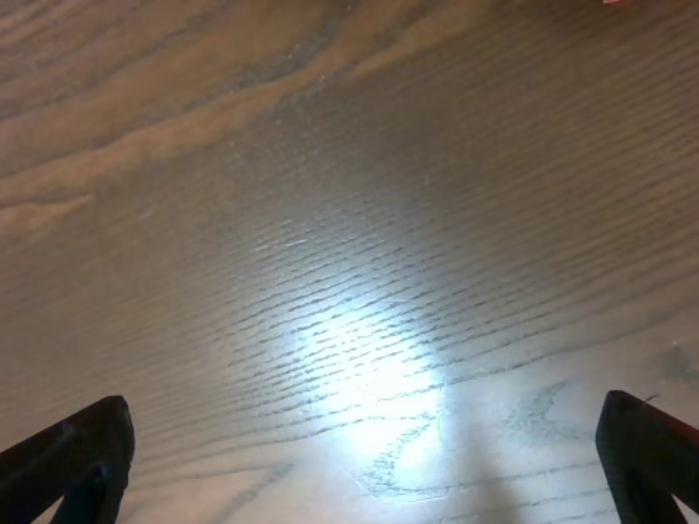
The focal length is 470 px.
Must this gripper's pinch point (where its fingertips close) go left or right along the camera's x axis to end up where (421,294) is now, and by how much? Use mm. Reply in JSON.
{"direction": "right", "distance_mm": 34}

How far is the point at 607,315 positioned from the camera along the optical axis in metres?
0.230

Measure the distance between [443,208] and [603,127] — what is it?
78 millimetres

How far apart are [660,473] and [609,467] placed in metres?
0.016

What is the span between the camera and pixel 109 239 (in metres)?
0.246

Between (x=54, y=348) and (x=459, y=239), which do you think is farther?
(x=54, y=348)

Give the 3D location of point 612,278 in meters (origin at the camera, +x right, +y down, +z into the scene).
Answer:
(0.127, 0.008, 0.224)

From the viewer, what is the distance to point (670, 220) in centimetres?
21.3

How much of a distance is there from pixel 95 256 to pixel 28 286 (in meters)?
0.046

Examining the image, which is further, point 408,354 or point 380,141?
point 408,354

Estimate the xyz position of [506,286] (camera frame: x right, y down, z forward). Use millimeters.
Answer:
(77, 12, 231)

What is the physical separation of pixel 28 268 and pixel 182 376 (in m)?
0.100

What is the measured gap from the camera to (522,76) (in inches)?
7.93

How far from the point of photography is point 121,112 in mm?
225

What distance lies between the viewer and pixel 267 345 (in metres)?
0.256

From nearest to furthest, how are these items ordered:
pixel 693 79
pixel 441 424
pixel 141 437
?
pixel 693 79, pixel 441 424, pixel 141 437

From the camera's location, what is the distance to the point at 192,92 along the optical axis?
0.218 meters

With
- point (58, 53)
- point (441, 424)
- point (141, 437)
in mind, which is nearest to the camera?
point (58, 53)

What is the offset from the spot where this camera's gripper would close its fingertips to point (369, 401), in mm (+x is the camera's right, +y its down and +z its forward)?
(9, 42, 165)

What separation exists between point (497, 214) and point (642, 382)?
119mm

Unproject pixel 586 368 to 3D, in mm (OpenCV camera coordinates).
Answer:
(122, 55, 240)

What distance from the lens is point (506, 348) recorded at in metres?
0.242

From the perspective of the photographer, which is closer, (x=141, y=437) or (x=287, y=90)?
(x=287, y=90)

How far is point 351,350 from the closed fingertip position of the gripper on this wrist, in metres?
0.157

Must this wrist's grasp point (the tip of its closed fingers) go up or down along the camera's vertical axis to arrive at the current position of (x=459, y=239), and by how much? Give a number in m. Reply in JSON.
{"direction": "up", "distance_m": 0.045}

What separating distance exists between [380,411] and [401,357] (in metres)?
0.036

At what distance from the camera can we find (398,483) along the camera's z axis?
27.6 cm
